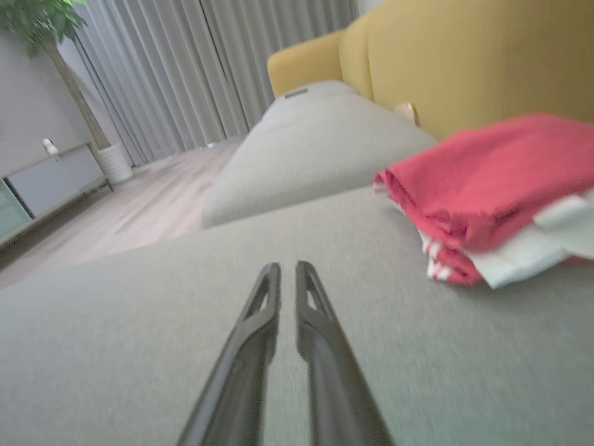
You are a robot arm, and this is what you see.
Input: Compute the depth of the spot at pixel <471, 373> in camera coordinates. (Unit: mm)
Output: Somewhere near 161 mm.
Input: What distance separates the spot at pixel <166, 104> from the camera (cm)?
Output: It's 365.7 cm away.
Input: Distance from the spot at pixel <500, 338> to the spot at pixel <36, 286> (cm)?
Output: That's roughly 58.9 cm.
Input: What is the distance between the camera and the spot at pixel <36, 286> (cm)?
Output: Its depth is about 44.3 cm.
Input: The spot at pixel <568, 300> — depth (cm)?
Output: Its depth is about 18.5 cm.
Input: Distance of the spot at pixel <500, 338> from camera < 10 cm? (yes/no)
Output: no
